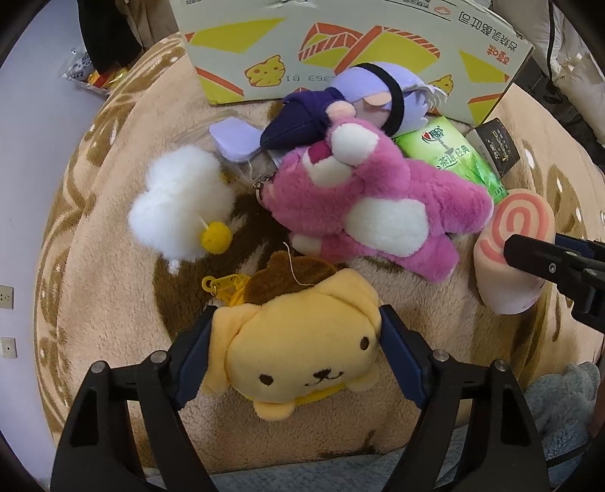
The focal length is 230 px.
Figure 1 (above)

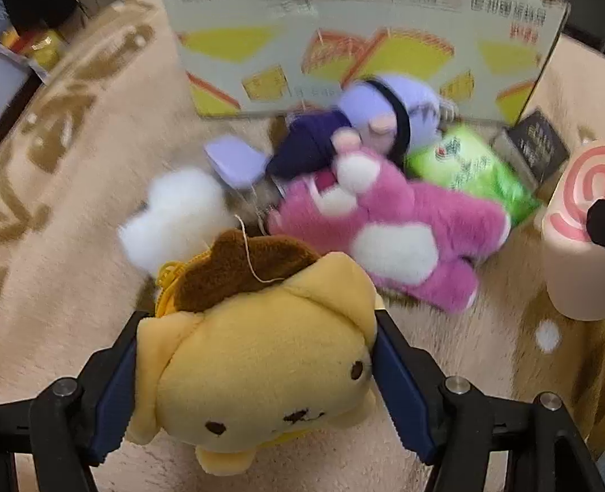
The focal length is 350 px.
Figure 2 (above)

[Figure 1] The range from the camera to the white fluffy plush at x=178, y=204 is 3.8 in.
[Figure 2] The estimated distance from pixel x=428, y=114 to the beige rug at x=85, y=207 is 8.9 in.
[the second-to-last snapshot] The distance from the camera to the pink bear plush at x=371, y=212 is 4.0 in.
